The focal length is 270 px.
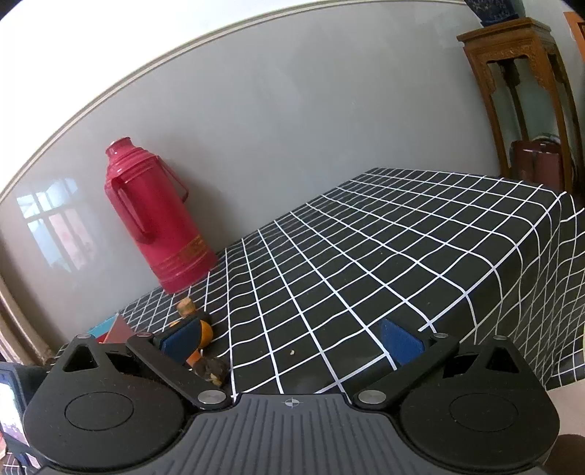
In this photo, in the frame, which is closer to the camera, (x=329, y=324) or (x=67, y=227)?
(x=329, y=324)

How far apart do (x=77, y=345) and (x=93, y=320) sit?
81.7 cm

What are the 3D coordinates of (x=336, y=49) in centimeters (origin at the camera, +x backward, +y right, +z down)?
(-60.7, 12.7, -57.4)

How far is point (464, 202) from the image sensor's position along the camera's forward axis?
0.336 metres

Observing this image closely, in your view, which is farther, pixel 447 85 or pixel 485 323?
pixel 447 85

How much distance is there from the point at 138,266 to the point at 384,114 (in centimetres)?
81.3

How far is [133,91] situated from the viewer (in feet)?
1.730

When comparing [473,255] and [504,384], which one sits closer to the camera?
[504,384]

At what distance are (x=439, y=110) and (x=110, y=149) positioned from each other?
3.140 ft

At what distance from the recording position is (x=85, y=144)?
1.741 feet

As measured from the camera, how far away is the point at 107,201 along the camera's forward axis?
0.591m

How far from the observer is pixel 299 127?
65.5 cm

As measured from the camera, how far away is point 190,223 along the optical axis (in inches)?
22.50

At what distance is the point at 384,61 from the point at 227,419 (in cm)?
90.3

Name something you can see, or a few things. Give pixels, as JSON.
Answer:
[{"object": "wooden stand", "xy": [512, 73]}]

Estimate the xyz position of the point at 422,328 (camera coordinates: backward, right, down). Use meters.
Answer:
(-0.204, 0.110, 0.063)

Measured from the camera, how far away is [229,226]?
0.686m

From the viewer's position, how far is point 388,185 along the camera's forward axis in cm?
54.3
